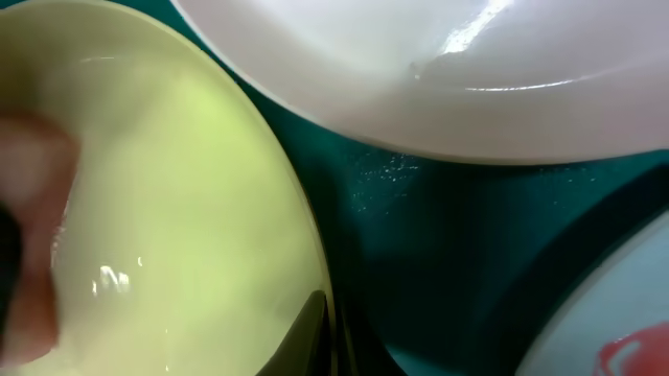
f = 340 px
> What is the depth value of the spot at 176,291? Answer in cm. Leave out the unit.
12.2
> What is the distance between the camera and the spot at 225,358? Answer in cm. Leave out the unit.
11.7
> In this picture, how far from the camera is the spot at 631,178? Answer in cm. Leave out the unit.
8.0
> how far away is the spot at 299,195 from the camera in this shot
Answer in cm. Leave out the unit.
10.3
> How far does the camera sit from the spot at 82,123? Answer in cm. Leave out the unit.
12.8
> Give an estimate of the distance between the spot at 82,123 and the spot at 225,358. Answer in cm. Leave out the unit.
10.2
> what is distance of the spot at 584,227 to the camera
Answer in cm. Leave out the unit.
8.4
